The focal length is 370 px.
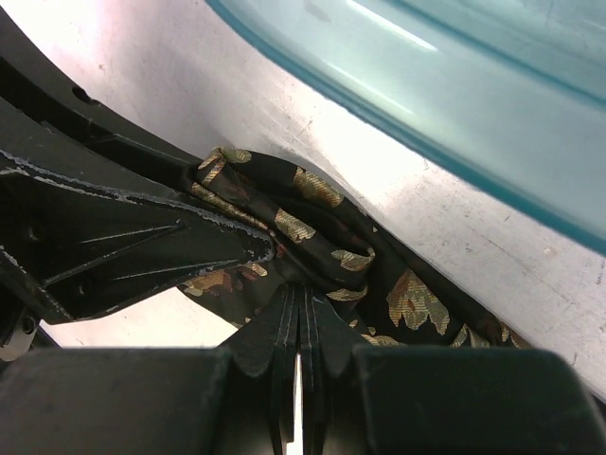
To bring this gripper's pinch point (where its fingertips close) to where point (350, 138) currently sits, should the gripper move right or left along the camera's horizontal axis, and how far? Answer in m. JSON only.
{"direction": "right", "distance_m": 0.022}

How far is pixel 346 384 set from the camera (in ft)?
0.109

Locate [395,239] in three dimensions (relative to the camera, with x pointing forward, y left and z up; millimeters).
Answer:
(148, -37, -5)

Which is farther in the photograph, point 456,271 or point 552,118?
point 456,271

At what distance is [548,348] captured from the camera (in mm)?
135

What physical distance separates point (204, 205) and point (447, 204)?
0.284 ft

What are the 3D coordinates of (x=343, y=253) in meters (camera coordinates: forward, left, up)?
(0.137, -0.015, -0.010)

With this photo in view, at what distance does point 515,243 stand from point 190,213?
11.2 cm

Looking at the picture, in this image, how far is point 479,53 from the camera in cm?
11.4

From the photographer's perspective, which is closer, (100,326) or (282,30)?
(282,30)

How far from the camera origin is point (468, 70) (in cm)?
11.7

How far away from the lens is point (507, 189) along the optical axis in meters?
0.123

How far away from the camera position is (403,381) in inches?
1.17

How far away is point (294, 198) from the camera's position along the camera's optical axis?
150mm

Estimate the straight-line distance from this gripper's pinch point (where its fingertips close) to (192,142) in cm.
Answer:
8.3

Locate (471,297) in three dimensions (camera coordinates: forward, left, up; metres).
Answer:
(0.142, -0.065, -0.027)

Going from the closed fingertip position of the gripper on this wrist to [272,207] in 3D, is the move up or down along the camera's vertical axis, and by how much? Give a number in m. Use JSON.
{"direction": "up", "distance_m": 0.026}

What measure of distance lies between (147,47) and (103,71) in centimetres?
3.6

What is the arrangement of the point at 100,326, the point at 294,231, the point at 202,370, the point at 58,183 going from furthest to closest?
the point at 100,326, the point at 294,231, the point at 58,183, the point at 202,370

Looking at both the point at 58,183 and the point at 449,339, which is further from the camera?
the point at 449,339

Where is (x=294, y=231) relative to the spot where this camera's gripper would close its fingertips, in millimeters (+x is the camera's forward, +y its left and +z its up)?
(-14, -1, 17)

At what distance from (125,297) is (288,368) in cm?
9.3

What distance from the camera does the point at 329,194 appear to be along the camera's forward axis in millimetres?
146

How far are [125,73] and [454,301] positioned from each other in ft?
0.609

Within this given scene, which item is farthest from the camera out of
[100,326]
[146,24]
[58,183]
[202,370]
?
[100,326]

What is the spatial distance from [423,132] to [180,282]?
0.342ft

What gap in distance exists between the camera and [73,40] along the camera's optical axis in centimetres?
19.4
